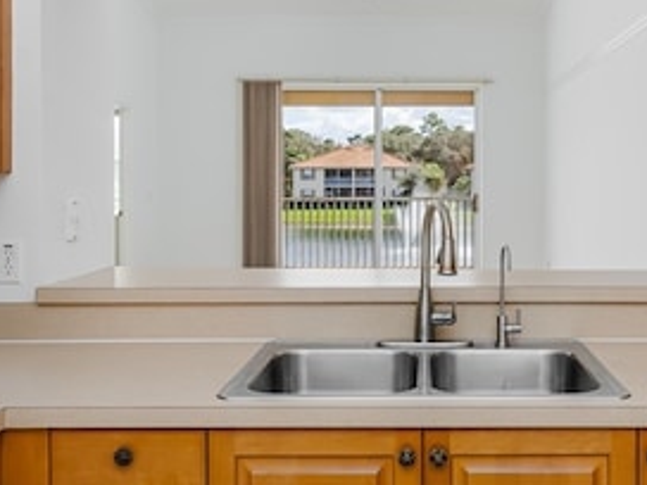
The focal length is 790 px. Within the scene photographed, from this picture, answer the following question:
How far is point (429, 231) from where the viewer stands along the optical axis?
201 cm

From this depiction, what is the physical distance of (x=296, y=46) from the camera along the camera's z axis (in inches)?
284

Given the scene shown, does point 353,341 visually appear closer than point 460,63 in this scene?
Yes

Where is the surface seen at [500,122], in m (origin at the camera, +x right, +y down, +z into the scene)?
(1.66, -1.12, 7.11)

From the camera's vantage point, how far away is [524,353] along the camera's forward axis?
77.7 inches

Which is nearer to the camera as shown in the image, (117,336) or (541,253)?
(117,336)

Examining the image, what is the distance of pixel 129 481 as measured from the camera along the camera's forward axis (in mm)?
1618

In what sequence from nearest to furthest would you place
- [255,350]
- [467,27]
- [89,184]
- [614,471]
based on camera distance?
[614,471] < [255,350] < [89,184] < [467,27]

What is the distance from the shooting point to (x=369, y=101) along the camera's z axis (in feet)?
24.1

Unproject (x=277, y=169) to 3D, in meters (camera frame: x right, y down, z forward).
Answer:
(-0.39, -0.68, 7.38)

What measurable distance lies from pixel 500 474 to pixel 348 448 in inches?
11.8

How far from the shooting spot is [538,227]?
7160 mm

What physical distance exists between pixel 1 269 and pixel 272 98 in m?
5.28

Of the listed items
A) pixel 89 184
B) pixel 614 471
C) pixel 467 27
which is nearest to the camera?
pixel 614 471

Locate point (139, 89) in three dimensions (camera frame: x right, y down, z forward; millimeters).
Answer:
(-1476, -1282, 6792)

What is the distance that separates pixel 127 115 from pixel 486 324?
5.07 meters

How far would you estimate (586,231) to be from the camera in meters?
5.12

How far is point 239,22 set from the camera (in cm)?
724

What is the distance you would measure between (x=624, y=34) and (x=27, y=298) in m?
3.10

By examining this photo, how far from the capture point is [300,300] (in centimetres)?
215

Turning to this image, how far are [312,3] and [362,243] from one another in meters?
2.26

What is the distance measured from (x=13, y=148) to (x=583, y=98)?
3902 millimetres
